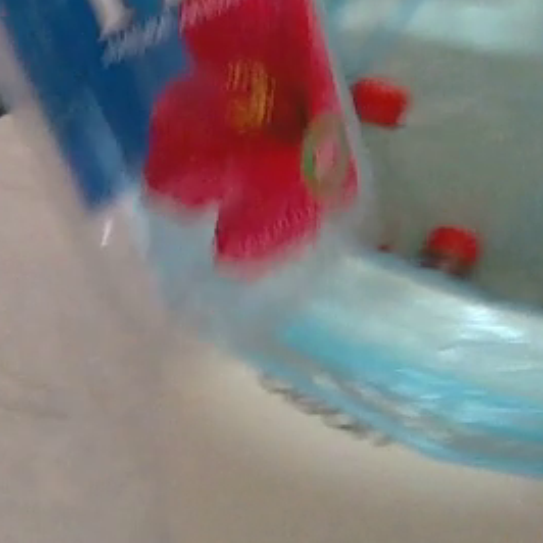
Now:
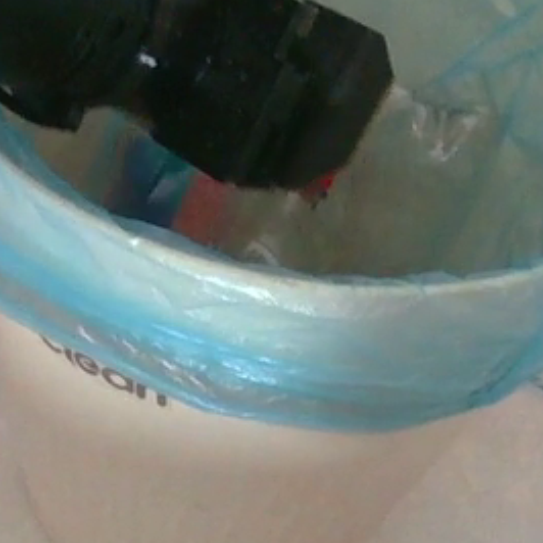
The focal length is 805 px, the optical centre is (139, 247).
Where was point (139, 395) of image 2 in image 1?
[362, 435]
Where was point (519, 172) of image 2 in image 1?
out of view
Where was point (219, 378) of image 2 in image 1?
[462, 414]
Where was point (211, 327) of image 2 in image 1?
[463, 363]
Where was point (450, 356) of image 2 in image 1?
out of view
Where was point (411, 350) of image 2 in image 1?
out of view
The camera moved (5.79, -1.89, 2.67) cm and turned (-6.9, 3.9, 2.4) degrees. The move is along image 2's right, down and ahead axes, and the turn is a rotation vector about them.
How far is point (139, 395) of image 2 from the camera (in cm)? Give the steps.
Match in image 1: (362, 435)
Lens distortion: small
With the camera's turn undone = (362, 435) rotated by (6.9, -3.9, -2.4) degrees = (306, 325)
Parallax in x = 306 − 139 = 167 px
Pixels from centre = 306 − 139 = 167 px
Depth = (focal length × move right − pixels from centre × move ahead) ÷ parallax = (805 × 5.79 − 167 × 2.67) ÷ 167 = (4660.95 − 445.89) ÷ 167 = 4215.06 ÷ 167 = 25.2 cm
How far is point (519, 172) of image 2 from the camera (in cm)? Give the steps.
Match in image 1: out of view, so can't triangulate
Depth ≈ 35.3 cm
